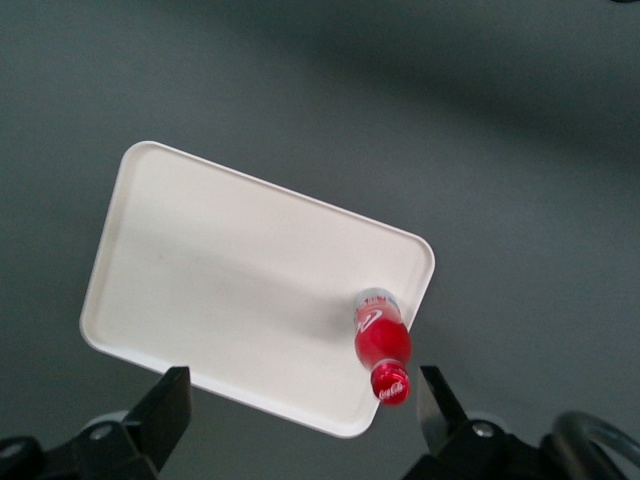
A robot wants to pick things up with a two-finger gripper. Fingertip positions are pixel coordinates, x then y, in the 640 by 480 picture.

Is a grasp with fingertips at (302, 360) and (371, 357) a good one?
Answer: No

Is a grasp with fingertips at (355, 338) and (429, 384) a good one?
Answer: Yes

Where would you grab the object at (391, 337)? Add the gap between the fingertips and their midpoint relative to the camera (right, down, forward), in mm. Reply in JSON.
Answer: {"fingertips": [[353, 368], [414, 352]], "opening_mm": 50, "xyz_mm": [48, 97, 311]}

